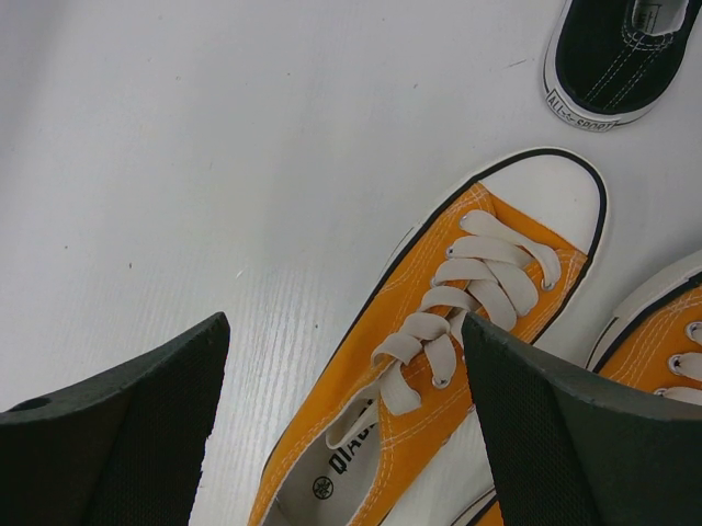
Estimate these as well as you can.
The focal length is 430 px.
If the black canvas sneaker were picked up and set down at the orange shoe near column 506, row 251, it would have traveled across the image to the left.
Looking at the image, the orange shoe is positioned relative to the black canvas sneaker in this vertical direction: down.
